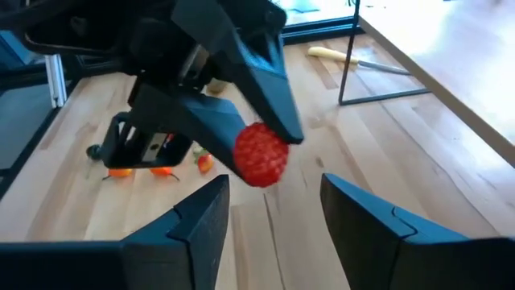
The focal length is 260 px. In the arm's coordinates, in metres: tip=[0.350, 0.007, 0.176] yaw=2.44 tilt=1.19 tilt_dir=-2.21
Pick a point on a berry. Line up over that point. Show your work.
Berry: pixel (259, 153)
Where the gripper would land: (280, 188)
Gap right in the image: about -0.005 m
Gap up in the image: about 0.000 m
Image right, in the arm's axes = (cos(yaw), sin(yaw)) = (cos(2.44), sin(2.44)) = (-0.764, 0.645)
Image up, in the arm's axes = (-sin(yaw), cos(yaw)) = (-0.645, -0.764)
Move = gap right * image right + gap up * image up = -0.005 * (-0.764, 0.645) + 0.000 * (-0.645, -0.764) = (0.004, -0.003) m
Target = tip + move = (0.350, 0.007) + (0.004, -0.003) = (0.354, 0.004) m
Length of the move = sqrt(0.004^2 + (-0.003)^2) = 0.005 m
Lined up before the move (within 0.02 m)? 0.005 < 0.02, so yes
